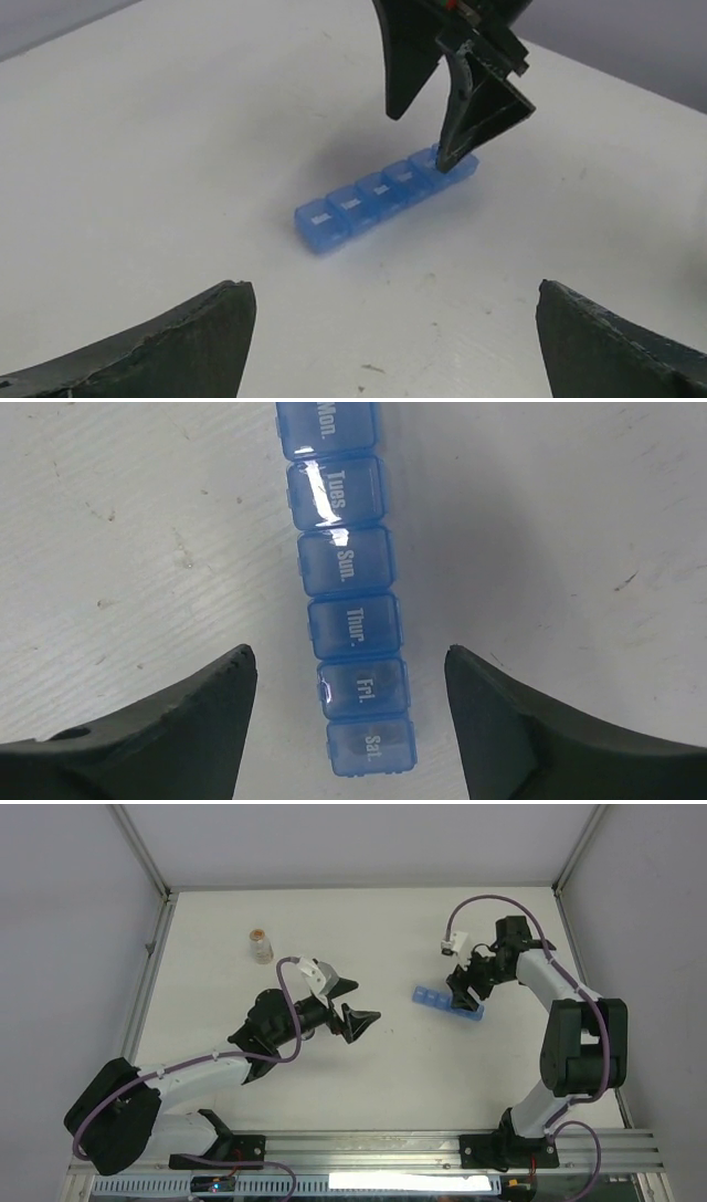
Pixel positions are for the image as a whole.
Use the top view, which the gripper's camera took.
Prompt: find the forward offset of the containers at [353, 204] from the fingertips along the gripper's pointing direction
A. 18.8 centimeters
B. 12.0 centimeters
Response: A.

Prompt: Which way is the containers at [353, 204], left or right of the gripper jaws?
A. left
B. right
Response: A.

